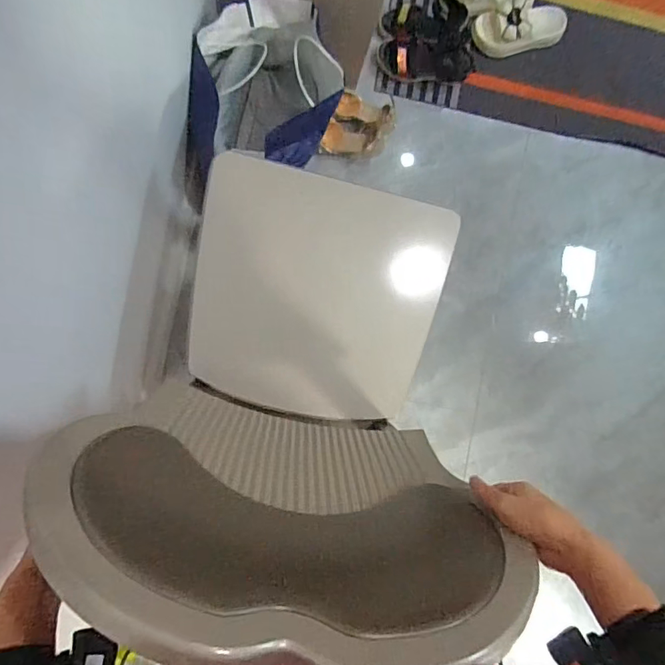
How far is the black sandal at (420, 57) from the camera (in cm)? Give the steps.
Edge pixels: (376, 58), (474, 63)
Actual size ≈ 23.5 cm
Size in pixels = √((474 - 376)² + (63 - 58)²) = 98 px
Focal length ≈ 480 px
Distance = focal length · actual size / size in pixels = 480 · 23.5 / 98 = 115.1 cm
